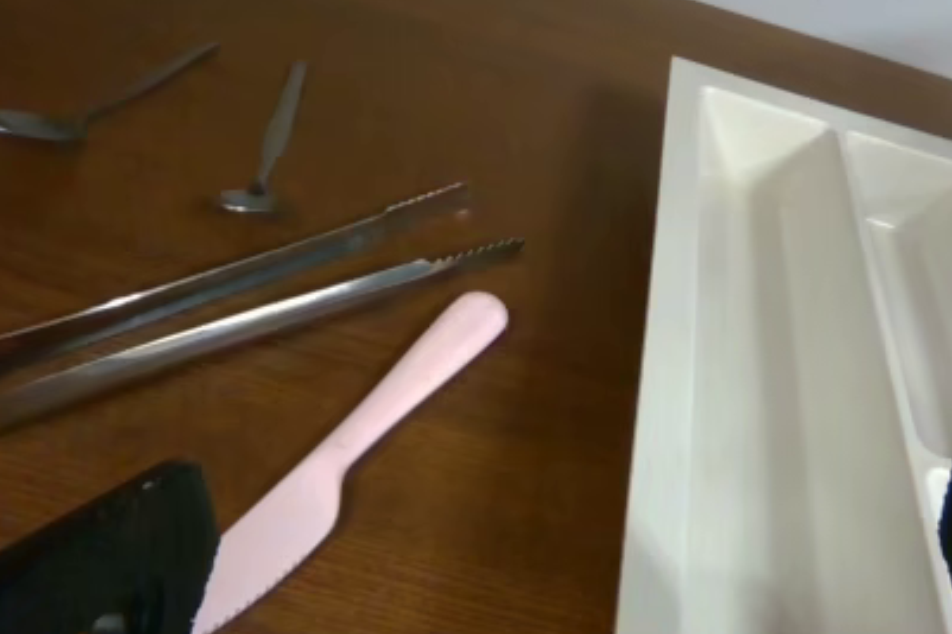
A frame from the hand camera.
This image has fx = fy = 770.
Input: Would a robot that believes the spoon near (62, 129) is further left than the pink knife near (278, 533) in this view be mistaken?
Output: no
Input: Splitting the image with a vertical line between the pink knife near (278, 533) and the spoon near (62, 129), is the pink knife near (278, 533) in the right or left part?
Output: right
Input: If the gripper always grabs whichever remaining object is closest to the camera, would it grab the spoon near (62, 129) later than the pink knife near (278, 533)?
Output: yes
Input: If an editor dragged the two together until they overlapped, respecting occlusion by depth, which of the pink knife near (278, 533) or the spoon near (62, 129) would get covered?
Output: the spoon
